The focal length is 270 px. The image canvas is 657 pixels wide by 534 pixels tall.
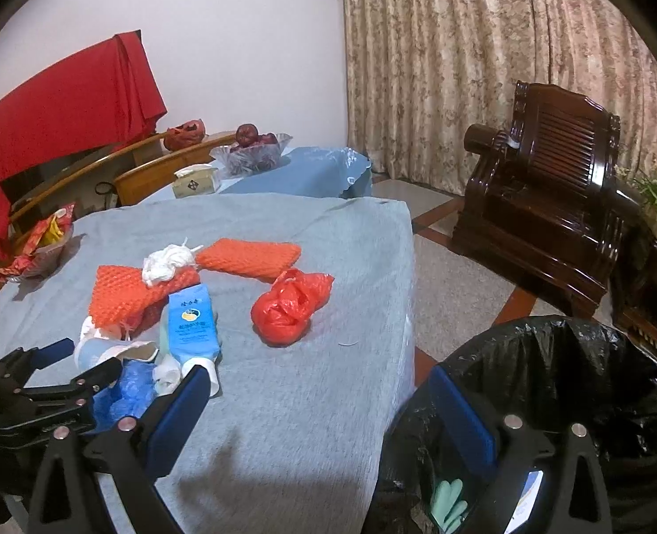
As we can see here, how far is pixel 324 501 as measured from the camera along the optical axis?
113 millimetres

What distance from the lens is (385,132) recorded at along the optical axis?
2.142 meters

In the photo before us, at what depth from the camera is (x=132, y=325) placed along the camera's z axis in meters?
0.248

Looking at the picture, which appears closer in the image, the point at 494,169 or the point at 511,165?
the point at 494,169

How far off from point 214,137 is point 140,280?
57.06 inches

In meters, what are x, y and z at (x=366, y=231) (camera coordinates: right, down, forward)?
(0.056, -0.051, 0.389)

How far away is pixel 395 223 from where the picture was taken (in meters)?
0.392

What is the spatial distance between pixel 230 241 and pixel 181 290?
0.381ft

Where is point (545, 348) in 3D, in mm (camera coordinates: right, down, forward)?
(209, 72, 190)

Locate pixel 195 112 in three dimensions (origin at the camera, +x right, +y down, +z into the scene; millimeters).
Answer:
(-878, -1068, 1468)

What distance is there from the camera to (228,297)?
0.295 m

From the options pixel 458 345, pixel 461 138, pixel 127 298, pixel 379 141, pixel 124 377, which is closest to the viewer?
pixel 124 377

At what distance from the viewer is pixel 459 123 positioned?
1.650 m

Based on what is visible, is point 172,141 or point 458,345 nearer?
point 458,345

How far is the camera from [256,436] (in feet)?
0.533

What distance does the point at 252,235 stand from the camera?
0.420m

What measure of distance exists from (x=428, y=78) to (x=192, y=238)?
2.096 m

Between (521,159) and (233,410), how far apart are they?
173.9 centimetres

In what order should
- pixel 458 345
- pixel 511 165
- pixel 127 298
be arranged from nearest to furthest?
pixel 127 298 < pixel 458 345 < pixel 511 165

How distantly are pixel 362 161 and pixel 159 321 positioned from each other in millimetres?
912

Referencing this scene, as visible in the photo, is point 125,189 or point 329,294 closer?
point 329,294

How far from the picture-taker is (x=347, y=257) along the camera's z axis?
0.342 m

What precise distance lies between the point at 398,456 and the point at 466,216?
3.999 feet
